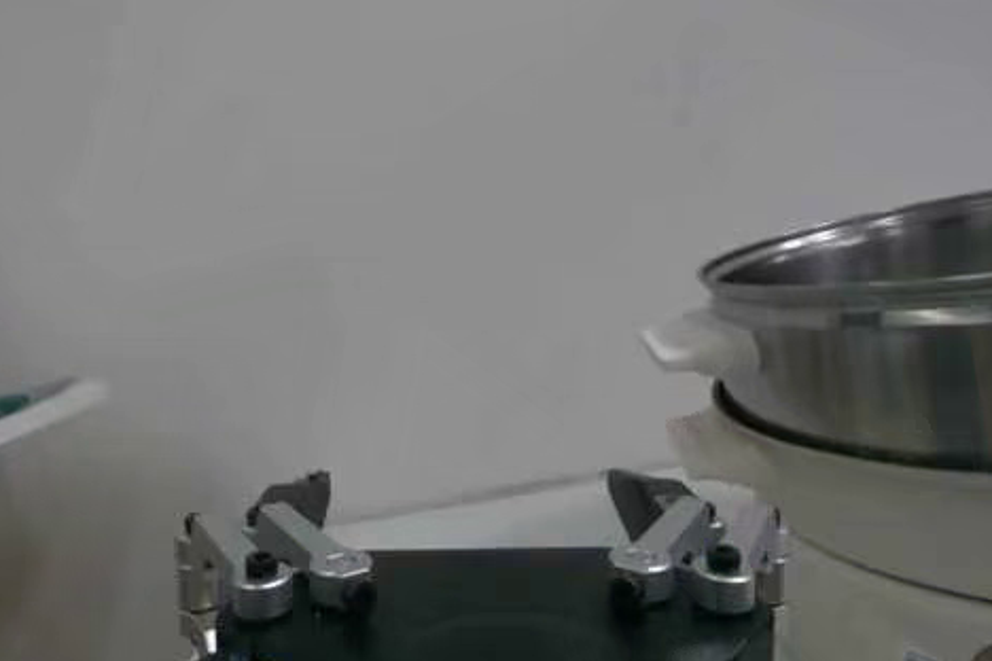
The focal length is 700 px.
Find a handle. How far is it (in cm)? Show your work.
Location: (698, 344)
Edges: (645, 343), (755, 343)
Size in pixels = 755 - 645 = 110 px
Real size: about 5.8 cm
Depth = focal length * real size / size in pixels = 700 * 5.8 / 110 = 36.9 cm
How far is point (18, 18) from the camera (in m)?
0.709
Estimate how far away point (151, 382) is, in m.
0.748
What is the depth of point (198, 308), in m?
0.730
